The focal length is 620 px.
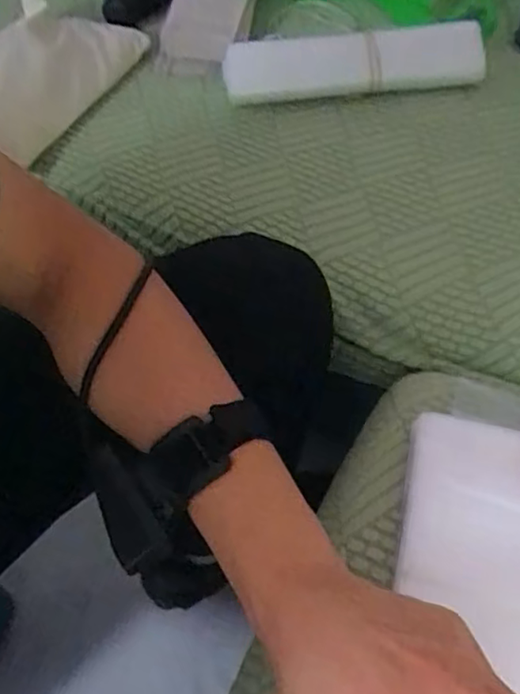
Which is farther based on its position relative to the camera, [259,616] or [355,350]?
[355,350]

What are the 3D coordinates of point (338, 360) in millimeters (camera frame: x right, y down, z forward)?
(72, 13, 568)

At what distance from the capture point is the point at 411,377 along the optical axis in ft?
1.623

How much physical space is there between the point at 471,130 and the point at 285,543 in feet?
1.493

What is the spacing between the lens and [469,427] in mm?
414

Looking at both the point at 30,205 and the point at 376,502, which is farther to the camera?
the point at 376,502

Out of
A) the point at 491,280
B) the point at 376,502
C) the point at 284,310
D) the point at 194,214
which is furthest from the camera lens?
the point at 284,310

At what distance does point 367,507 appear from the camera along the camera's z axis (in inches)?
16.15

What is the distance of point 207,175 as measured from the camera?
1.916 ft

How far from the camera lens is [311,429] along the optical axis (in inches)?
29.54

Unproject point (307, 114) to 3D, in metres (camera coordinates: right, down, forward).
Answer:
(0.047, -0.229, 0.620)

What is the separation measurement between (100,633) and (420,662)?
1.996 ft

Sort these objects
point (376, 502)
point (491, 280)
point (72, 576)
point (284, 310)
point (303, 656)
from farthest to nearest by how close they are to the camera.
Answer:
point (72, 576) > point (284, 310) > point (491, 280) > point (376, 502) > point (303, 656)

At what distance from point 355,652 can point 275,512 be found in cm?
8.1

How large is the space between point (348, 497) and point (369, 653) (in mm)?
154

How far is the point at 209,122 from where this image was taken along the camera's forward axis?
0.631m

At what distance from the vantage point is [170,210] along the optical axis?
0.577 meters

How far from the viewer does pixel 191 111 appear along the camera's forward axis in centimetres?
64.4

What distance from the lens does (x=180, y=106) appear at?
0.649 metres

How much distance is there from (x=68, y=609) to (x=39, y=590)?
0.044 meters

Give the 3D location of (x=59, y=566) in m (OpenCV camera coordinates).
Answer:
(-0.254, 0.278, 0.791)

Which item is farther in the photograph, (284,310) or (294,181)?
(284,310)

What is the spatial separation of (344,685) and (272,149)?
465 mm
